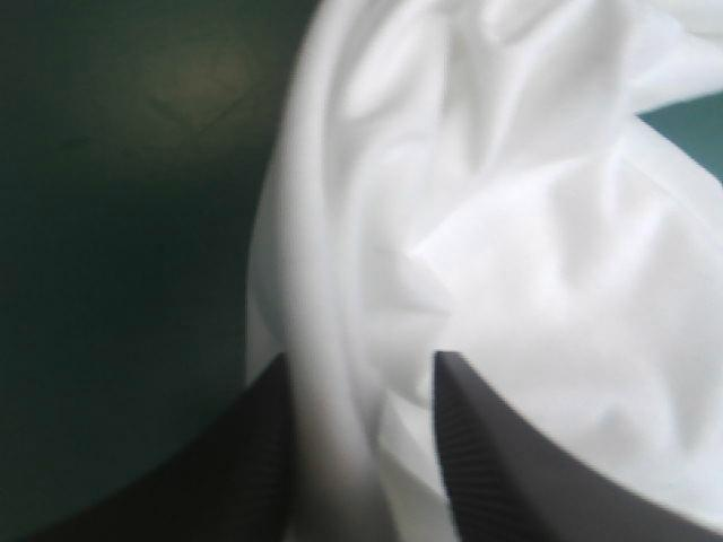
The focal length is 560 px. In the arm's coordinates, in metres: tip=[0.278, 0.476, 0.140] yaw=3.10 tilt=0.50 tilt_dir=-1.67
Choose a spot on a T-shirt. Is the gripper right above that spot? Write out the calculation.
T-shirt: at (508, 226)
Spot straight below the gripper: (360, 375)
Gap right in the image ≈ 0.048 m
Gap up in the image ≈ 0.047 m
Image right, in the arm's axes = (cos(yaw), sin(yaw)) = (cos(3.10), sin(3.10)) = (-0.999, 0.042)
Image up, in the arm's axes = (-sin(yaw), cos(yaw)) = (-0.042, -0.999)
Move = gap right × image right + gap up × image up = 0.048 × (-0.999, 0.042) + 0.047 × (-0.042, -0.999) = (-0.050, -0.045) m
Goal = tip + move = (0.278, 0.476) + (-0.050, -0.045) = (0.228, 0.431) m
Distance to move = √((-0.050)² + (-0.045)²) = 0.067 m
Lined up (within 0.02 m)? 0.067 ≥ 0.02, so no
